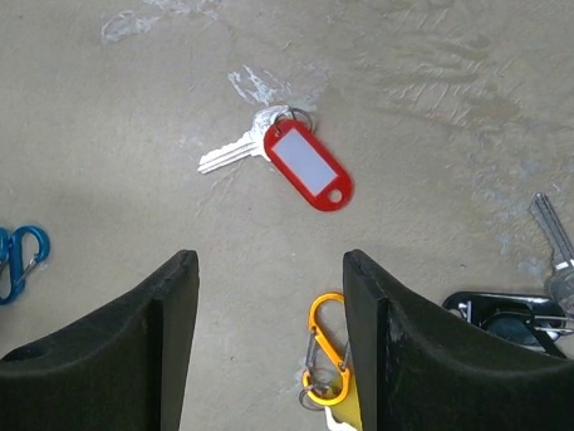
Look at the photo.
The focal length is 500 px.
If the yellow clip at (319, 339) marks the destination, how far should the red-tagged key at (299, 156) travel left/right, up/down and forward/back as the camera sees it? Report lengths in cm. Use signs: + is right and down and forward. 0.9, 8.3, 0.0
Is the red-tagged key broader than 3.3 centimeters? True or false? False.
